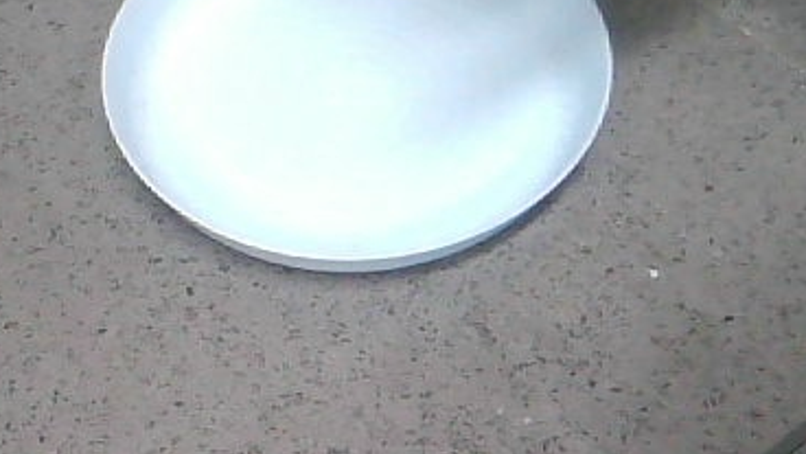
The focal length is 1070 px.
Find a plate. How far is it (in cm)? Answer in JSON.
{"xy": [351, 82], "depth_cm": 40.8}
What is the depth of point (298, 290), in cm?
36.7
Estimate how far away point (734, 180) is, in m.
0.377
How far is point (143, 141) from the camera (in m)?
0.390
